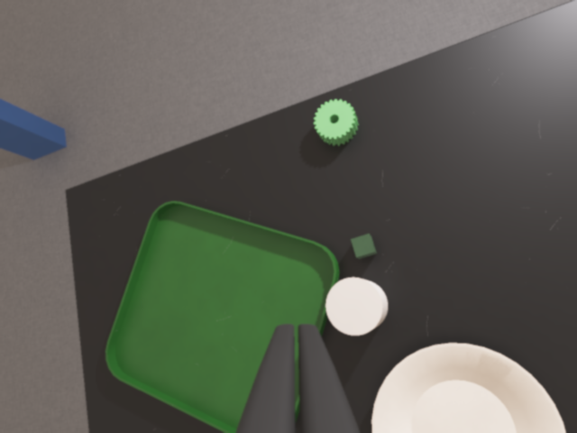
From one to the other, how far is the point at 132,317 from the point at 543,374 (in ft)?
1.39

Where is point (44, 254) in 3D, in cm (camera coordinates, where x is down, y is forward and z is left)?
(14.2, 156.8, 90.4)

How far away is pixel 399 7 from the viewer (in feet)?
4.34

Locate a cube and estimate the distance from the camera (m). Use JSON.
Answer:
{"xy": [363, 246], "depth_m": 0.416}

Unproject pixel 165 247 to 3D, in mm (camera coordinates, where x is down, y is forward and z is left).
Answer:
(37, 502, 146)

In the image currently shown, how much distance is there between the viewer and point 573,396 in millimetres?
359

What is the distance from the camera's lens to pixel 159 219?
0.51m

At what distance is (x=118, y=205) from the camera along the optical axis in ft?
1.76

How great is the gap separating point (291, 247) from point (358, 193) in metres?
0.09

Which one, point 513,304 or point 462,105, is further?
point 462,105

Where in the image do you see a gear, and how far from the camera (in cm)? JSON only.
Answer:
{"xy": [334, 116], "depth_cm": 45.4}

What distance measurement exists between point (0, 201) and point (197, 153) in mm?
1561

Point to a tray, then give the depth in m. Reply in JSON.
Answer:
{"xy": [214, 308], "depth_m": 0.469}

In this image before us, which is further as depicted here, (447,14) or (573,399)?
(447,14)

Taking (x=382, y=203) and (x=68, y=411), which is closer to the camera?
(x=382, y=203)

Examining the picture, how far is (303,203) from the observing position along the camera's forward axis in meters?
0.46

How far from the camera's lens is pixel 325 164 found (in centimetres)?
46.4

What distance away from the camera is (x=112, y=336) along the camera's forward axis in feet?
1.60

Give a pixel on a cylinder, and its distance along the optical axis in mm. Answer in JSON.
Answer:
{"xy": [356, 306], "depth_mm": 369}

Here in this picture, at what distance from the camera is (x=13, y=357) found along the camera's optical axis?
152.5cm

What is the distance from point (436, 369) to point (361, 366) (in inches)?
2.79
